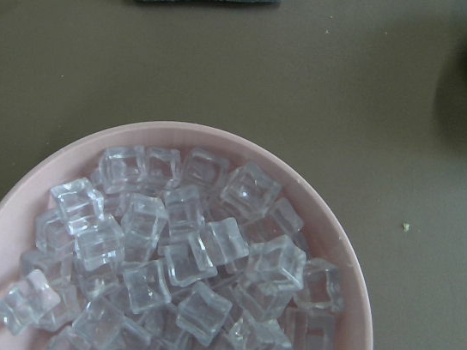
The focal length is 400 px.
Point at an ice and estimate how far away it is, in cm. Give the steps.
Pixel: (204, 310)
Opposite edges: (189, 331), (216, 293)
Size in the image = √((216 − 189)² + (331 − 293)²) = 47 px
Actual size ≈ 2.5 cm
Distance = focal length × actual size ÷ size in the image = 400 × 2.5 ÷ 47 = 21.3 cm
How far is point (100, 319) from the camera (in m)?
0.232
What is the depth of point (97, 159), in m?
0.232
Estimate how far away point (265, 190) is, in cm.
23.4
